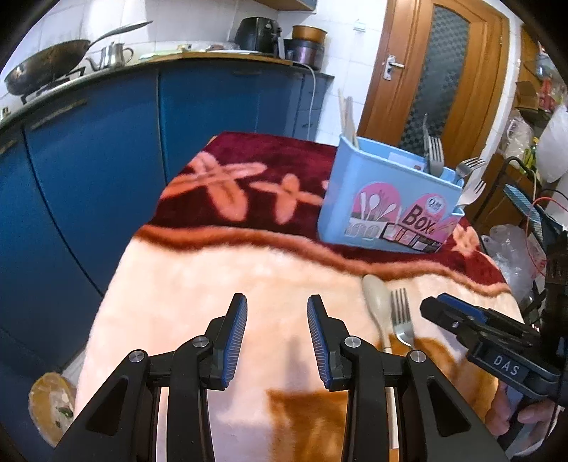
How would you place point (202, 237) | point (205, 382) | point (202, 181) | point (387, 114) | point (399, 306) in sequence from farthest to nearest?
point (387, 114), point (202, 181), point (202, 237), point (399, 306), point (205, 382)

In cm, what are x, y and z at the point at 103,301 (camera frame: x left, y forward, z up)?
(15.7, 14.4, -5.2)

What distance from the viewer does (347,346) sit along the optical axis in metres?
0.074

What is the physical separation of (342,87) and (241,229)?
1490mm

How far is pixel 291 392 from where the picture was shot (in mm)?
125

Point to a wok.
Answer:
[46, 64]

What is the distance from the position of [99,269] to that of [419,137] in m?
1.731

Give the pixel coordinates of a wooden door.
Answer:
[433,78]

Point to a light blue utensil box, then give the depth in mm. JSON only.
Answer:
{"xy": [387, 203], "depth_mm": 196}

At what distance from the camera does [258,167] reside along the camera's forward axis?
330mm

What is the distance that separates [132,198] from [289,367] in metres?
0.637

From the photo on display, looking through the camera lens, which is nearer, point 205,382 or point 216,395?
point 205,382

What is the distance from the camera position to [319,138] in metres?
1.500

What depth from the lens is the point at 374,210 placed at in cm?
20.3

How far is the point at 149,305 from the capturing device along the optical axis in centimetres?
15.2

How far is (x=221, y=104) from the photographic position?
0.636 metres

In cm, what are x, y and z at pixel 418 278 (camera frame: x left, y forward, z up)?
(-16.0, 21.3, -4.1)

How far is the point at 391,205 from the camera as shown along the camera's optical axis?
0.197 m

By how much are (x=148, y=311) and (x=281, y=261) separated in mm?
128
